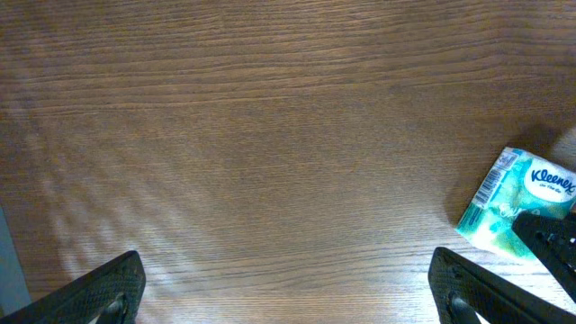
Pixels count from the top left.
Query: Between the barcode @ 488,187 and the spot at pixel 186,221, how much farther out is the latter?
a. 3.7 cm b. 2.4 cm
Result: a.
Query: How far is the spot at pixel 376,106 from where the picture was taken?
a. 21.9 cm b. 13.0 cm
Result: a.
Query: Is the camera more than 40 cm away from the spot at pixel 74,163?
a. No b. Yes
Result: a.
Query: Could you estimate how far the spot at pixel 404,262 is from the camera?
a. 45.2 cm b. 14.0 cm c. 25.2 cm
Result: c.
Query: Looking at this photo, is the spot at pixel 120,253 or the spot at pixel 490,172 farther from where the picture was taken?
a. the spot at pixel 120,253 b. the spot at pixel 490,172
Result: a.
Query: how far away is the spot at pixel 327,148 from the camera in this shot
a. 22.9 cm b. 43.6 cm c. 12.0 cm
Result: a.
